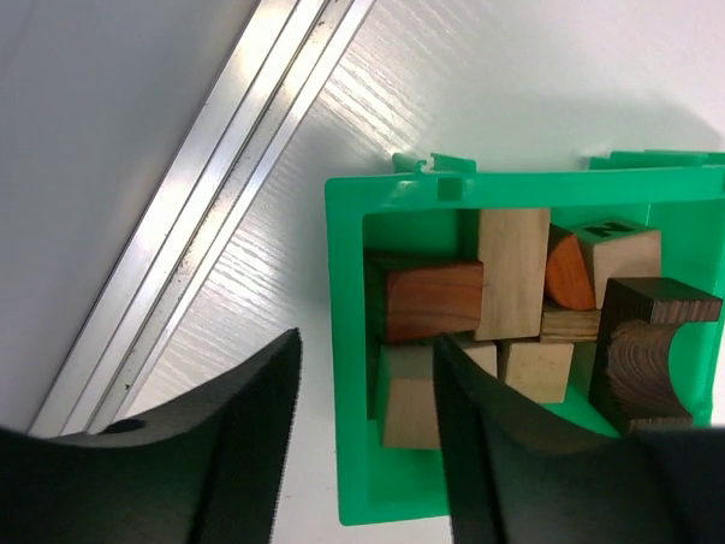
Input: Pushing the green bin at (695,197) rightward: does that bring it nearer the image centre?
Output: no
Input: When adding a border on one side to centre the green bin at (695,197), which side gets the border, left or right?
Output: right
